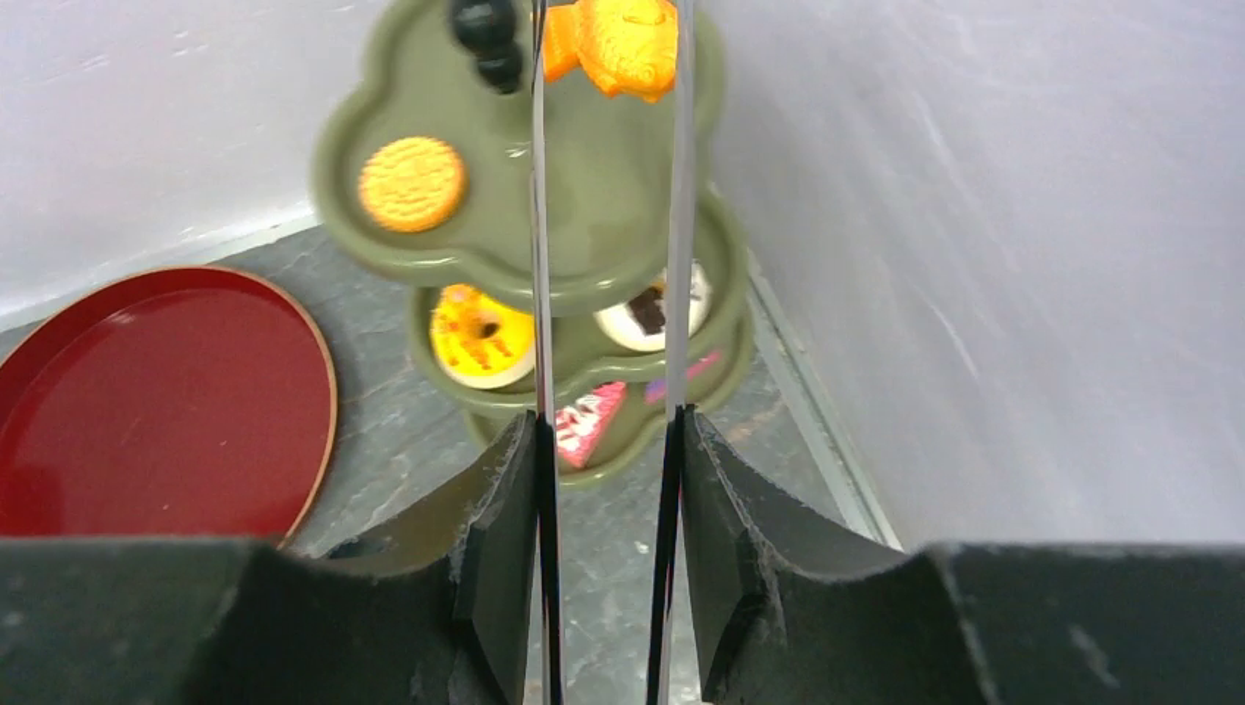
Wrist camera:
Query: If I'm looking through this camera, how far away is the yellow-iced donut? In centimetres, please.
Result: 37.3
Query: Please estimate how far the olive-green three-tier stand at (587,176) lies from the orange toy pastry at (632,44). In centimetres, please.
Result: 8.5
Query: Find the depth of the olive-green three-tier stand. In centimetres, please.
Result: 29.0
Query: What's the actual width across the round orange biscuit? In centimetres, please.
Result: 5.0
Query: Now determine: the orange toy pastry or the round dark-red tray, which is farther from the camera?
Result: round dark-red tray
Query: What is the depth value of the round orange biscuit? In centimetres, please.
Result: 29.0
